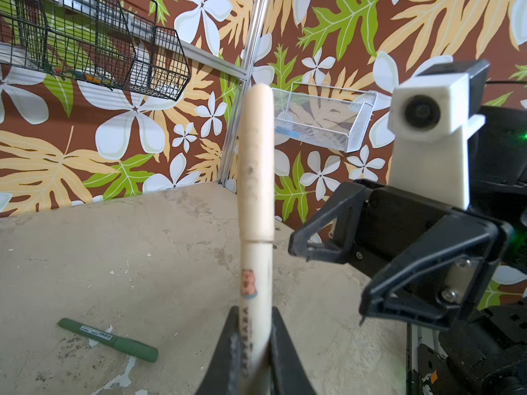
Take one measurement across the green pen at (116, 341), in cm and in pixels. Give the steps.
Actual size ≈ 13.9 cm
Edge pixels: (58, 322), (157, 356)
Size in the image = √((157 - 58)² + (356 - 322)²) = 105 px
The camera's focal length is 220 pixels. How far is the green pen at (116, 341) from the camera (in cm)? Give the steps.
Distance from the camera = focal length × actual size / size in the image = 220 × 13.9 / 105 = 29.1 cm
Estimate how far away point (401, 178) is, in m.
0.170
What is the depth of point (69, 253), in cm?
39.6
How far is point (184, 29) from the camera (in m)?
0.578
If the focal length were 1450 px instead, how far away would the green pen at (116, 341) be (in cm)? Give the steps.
Distance from the camera = focal length × actual size / size in the image = 1450 × 13.9 / 105 = 192.0 cm
